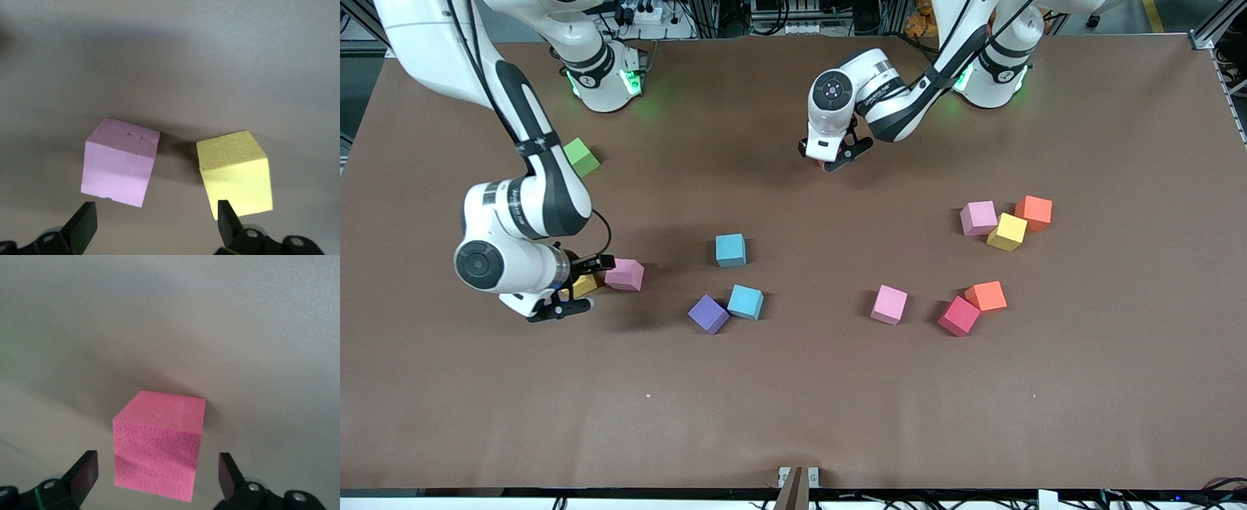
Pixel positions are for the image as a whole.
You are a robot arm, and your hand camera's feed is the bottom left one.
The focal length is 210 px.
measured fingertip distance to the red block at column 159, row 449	36 mm.
